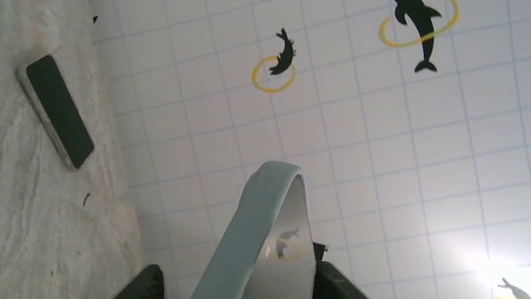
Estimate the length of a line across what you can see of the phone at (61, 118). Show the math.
True span: about 14.5 cm
Opposite edges: (32, 60), (83, 162)
Apparent span = sqrt((83 - 32)^2 + (162 - 60)^2) = 114 px
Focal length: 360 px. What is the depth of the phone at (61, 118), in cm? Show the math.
Distance = focal length * true span / apparent span = 360 * 14.5 / 114 = 45.8 cm
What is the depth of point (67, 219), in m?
0.46
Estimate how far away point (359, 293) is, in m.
0.07
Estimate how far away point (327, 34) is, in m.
0.66
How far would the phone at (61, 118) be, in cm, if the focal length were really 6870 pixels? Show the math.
Distance = focal length * true span / apparent span = 6870 * 14.5 / 114 = 873.8 cm
